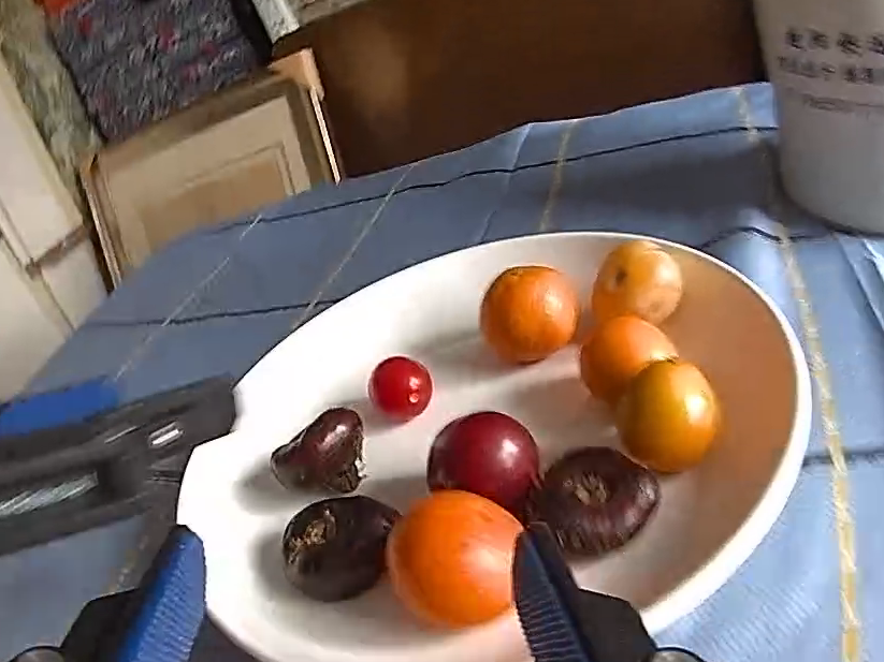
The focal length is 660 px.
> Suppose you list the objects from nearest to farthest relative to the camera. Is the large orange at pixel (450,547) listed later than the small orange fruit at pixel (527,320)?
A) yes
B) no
B
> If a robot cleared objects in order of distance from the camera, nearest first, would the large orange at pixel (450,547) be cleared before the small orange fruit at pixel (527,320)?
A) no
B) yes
B
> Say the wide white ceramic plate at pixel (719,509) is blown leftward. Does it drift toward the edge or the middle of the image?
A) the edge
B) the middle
B
